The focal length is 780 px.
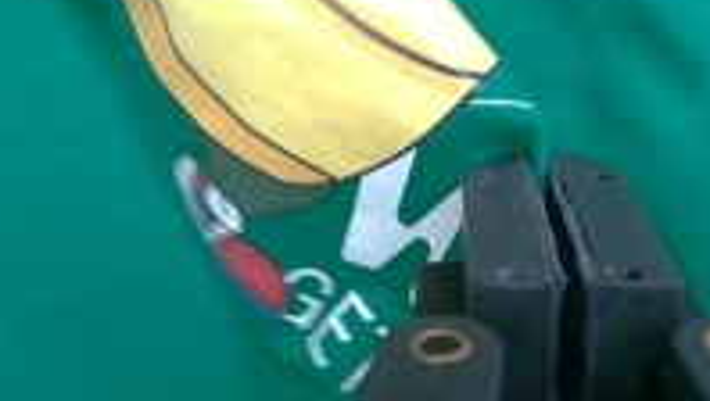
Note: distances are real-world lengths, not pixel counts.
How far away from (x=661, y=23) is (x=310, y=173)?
0.292 feet

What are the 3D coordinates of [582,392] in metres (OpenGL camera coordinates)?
(0.023, -0.020, -0.077)

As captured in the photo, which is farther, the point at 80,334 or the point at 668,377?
the point at 80,334

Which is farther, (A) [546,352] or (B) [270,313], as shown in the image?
(B) [270,313]

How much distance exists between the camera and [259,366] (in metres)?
0.15

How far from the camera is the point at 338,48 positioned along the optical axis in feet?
0.41

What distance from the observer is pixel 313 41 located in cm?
12.6

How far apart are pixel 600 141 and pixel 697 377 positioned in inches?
4.26

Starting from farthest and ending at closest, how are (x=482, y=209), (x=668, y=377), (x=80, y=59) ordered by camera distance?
(x=80, y=59), (x=482, y=209), (x=668, y=377)

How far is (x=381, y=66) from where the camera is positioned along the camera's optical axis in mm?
126

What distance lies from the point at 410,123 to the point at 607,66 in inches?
2.54

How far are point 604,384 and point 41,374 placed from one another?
12.1 centimetres

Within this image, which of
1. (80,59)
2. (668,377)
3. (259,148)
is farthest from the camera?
(80,59)

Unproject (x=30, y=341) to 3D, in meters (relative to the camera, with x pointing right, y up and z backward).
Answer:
(-0.063, -0.028, -0.165)

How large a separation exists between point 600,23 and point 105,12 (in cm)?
11.3

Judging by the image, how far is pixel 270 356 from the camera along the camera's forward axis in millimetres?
155

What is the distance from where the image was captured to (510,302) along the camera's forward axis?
0.08 metres

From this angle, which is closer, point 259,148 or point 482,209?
point 482,209

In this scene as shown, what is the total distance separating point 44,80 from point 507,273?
13.9 centimetres

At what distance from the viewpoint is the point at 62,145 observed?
0.18 meters

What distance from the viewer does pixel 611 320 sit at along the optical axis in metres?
0.07

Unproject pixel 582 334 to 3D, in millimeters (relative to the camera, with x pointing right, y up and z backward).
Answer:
(23, -14, -78)

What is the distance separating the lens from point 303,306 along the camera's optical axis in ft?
0.48
